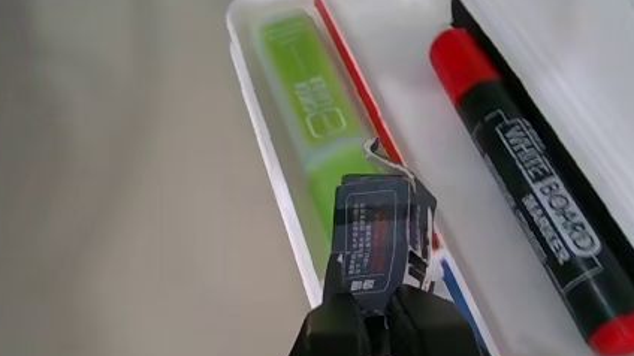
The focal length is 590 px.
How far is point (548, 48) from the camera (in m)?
0.179
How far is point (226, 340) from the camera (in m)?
0.188
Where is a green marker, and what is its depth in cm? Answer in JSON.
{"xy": [328, 130], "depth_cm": 18.1}
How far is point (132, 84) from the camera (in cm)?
25.4
